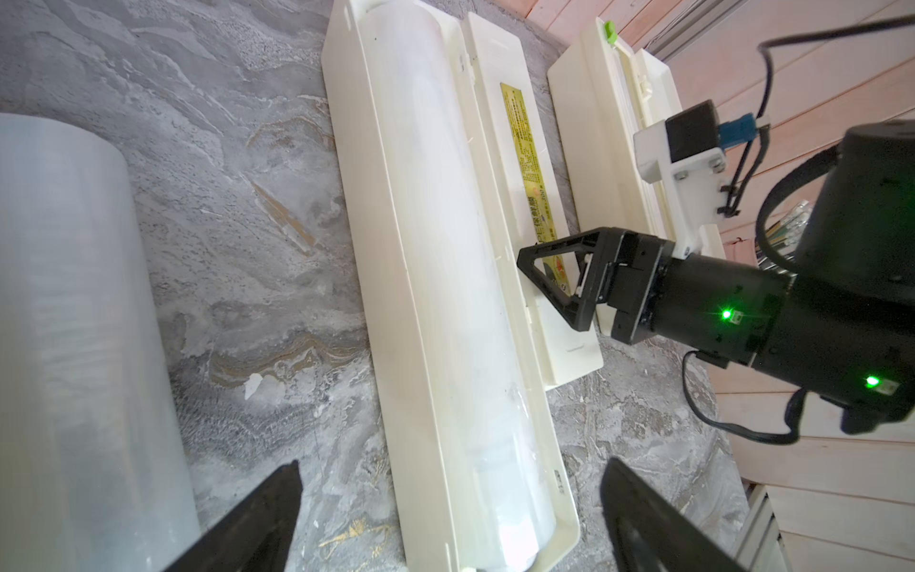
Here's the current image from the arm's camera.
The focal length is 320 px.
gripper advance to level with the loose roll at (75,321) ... 3.3 centimeters
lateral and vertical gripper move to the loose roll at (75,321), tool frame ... left 13.1 centimeters, up 2.9 centimeters
